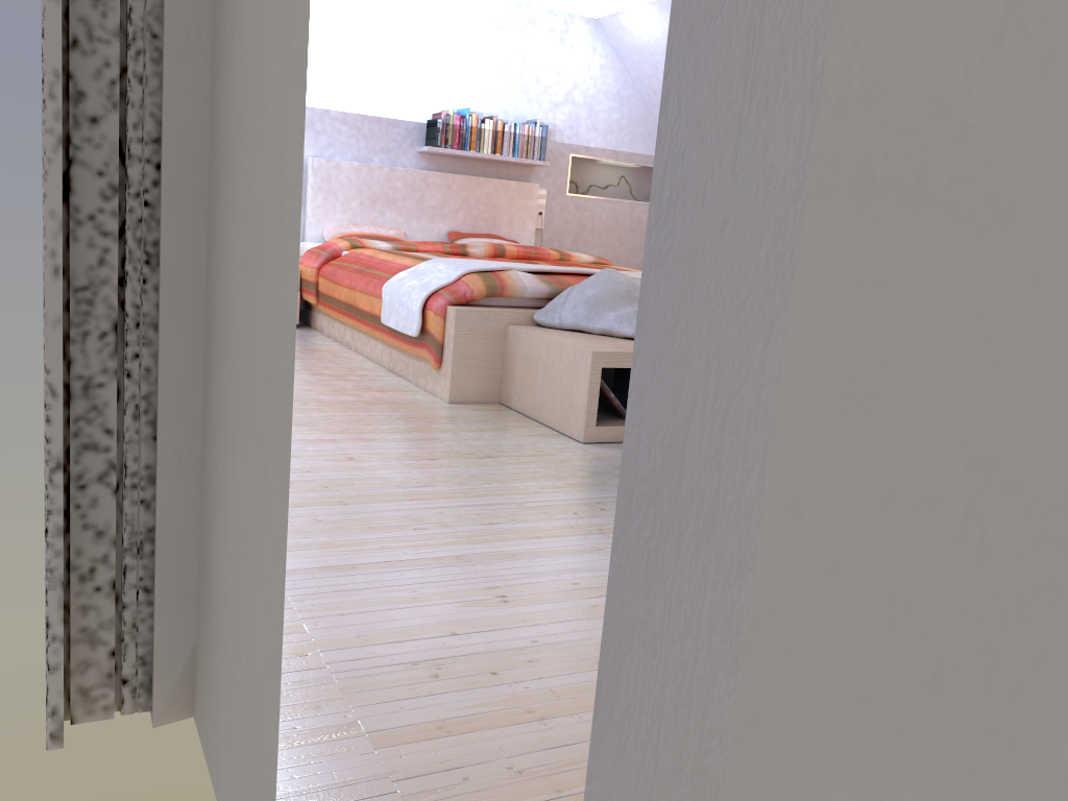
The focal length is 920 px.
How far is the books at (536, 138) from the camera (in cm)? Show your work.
Edges: (535, 119), (532, 159)
Actual size ≈ 28.6 cm
Apparent size = sqrt((535 - 532)^2 + (159 - 119)^2) = 40 px
Depth = focal length * actual size / apparent size = 920 * 28.6 / 40 = 657.8 cm
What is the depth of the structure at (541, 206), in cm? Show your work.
Edges: (543, 188), (539, 229)
Actual size ≈ 30.0 cm
Apparent size = sqrt((543 - 539)^2 + (229 - 188)^2) = 41 px
Depth = focal length * actual size / apparent size = 920 * 30.0 / 41 = 673.2 cm
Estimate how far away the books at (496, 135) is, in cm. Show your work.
Edges: (494, 116), (490, 154)
Actual size ≈ 26.4 cm
Apparent size = sqrt((494 - 490)^2 + (154 - 116)^2) = 38 px
Depth = focal length * actual size / apparent size = 920 * 26.4 / 38 = 639.2 cm
